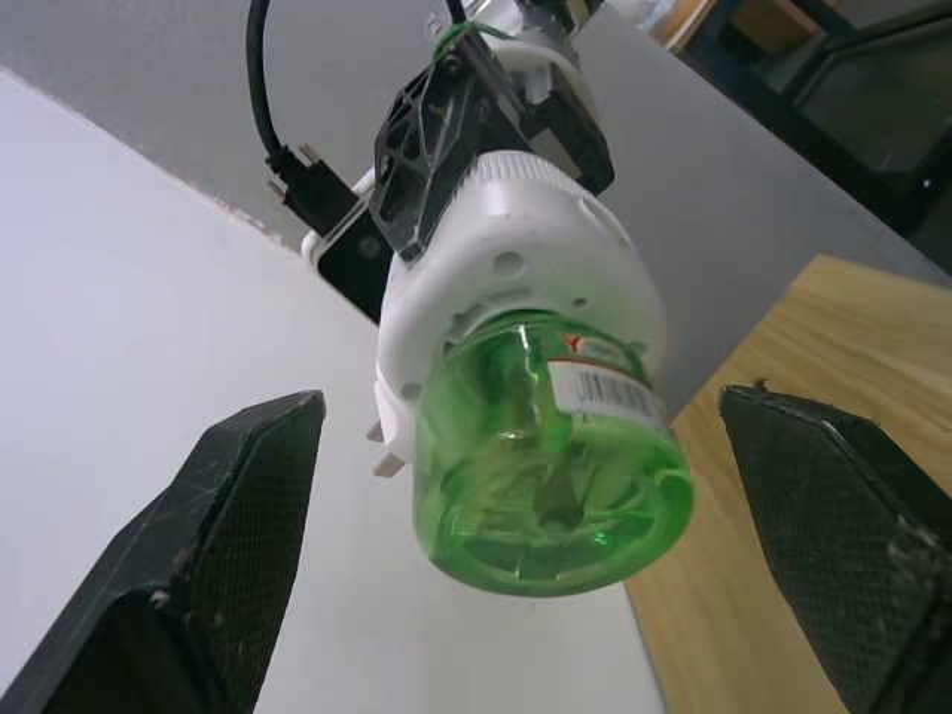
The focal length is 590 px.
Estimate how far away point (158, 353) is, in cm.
37.4
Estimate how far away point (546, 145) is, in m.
0.178
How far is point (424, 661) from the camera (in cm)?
28.7
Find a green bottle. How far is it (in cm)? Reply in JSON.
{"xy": [554, 490], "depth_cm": 9.4}
